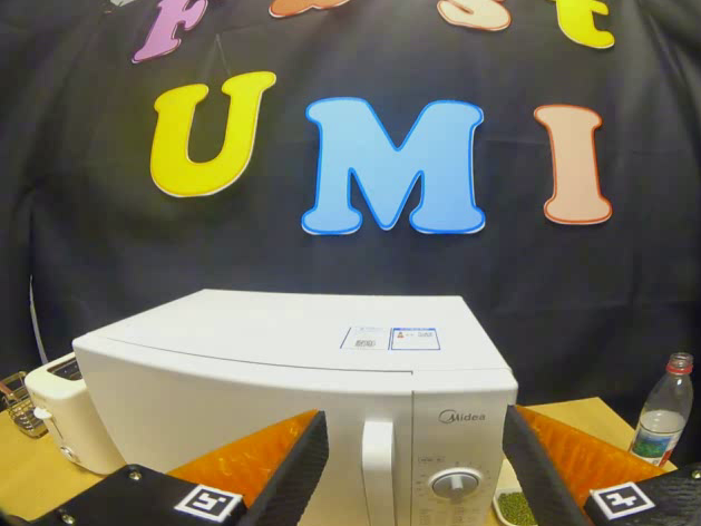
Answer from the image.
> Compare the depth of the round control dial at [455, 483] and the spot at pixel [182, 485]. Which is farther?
the round control dial at [455, 483]
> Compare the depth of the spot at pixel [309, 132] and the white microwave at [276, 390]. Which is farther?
the spot at pixel [309, 132]
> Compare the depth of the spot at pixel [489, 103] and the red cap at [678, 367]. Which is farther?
the spot at pixel [489, 103]
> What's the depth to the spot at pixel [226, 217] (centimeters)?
about 69.4 centimeters
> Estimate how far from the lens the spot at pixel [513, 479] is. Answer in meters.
about 0.316 meters
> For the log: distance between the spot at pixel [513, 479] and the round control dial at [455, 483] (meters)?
about 0.177 meters
